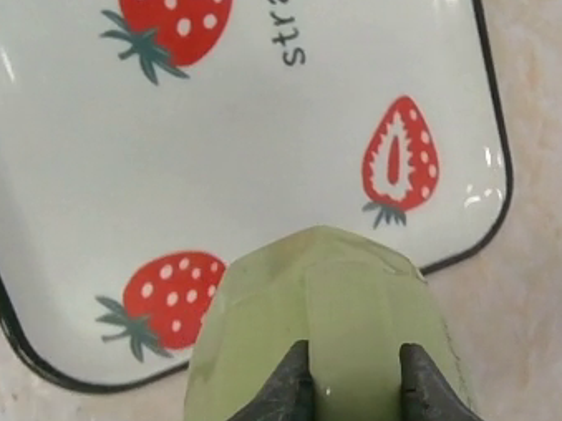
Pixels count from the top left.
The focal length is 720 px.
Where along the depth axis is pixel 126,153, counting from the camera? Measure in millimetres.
342mm

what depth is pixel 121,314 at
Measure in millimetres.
348mm

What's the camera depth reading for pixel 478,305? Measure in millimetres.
415mm

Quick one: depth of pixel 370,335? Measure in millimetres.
125mm

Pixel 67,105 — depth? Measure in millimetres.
332mm

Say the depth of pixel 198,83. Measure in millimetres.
348mm

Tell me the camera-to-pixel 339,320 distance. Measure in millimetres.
128mm

